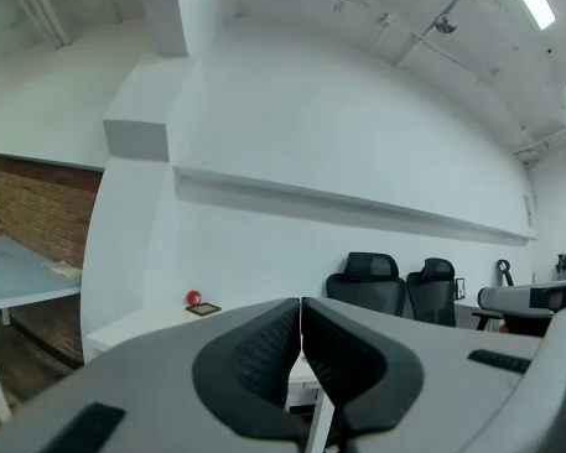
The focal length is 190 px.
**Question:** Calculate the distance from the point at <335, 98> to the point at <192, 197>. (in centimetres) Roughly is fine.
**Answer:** Somewhere around 125 centimetres.

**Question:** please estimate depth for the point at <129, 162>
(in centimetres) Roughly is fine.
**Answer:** Its depth is about 91 centimetres.

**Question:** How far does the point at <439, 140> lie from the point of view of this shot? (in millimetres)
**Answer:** The depth is 1356 millimetres.

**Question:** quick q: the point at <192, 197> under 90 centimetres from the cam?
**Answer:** no

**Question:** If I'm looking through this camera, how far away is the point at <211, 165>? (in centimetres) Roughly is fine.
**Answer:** I'd estimate 101 centimetres.

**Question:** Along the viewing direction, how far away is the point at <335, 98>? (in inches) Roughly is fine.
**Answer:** Close to 47 inches.

